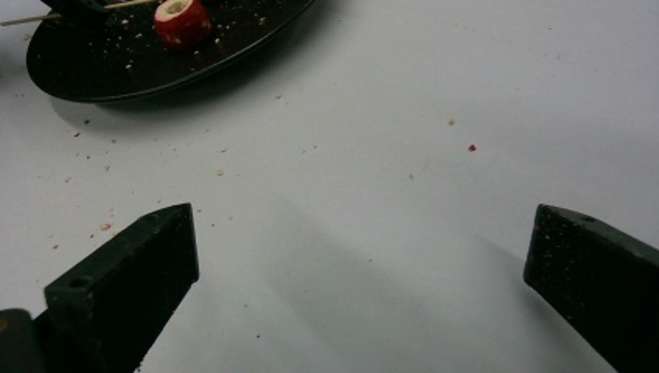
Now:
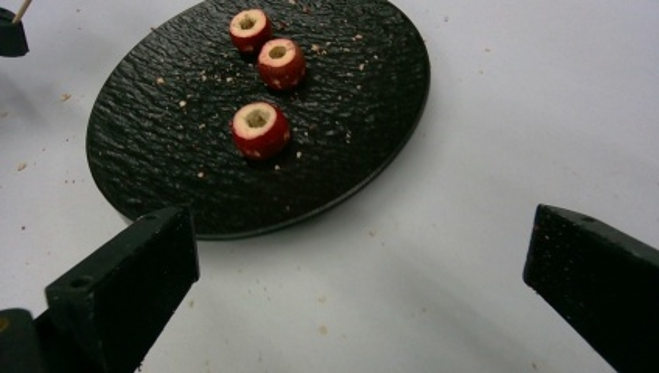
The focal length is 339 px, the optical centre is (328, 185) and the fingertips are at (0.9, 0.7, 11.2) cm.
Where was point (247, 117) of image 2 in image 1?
[169, 8]
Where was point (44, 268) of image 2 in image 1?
out of view
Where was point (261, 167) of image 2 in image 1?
[182, 54]
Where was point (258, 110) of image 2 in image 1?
[179, 3]
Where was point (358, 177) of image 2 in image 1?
[265, 32]
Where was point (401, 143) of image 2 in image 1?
[305, 6]
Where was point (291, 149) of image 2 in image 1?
[210, 39]
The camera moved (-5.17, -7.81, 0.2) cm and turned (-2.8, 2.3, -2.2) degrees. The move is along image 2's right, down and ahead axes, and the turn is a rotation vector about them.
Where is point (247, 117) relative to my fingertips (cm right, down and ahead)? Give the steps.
Match in image 1: (169, 8)
Lens distortion: small
Corrected for the turn = (169, 8) rotated by (2.8, -2.3, 2.2) degrees = (155, -24)
Shift in y = -24 - 117 = -141 px
Pixels from centre = -24 - 185 = -209 px
Depth = (focal length * move down - pixels from centre * move ahead) / shift = (339 * (-7.81) - (-209) * 0.2) / (-141) = (-2647.59 - (-41.8)) / (-141) = -2605.79 / (-141) = 18.5 cm
Right of the camera = (x - centre x) * depth / focal length = (247 - 328) * 18.5 / 339 = -4.4 cm
Down from the camera = (y - centre y) * depth / focal length = (117 - 185) * 18.5 / 339 = -3.7 cm
From the fingertips = (right, down, depth) - fingertips = (-4.4, -3.7, 18.5) - (0.9, 0.7, 11.2) = (-5.3, -4.4, 7.3) cm
Between the fingers? no
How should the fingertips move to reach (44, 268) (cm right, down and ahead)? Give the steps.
Match in image 1: out of view, so can't triangulate
Depth by eye ≈ 18.5 cm
Right of the camera ≈ -15.7 cm
Down from the camera ≈ 4.5 cm
From the fingertips = (right, down, depth) - fingertips = (-15.7, 4.5, 18.5) - (0.9, 0.7, 11.2) = (-16.6, 3.8, 7.3) cm
Between the fingers? no
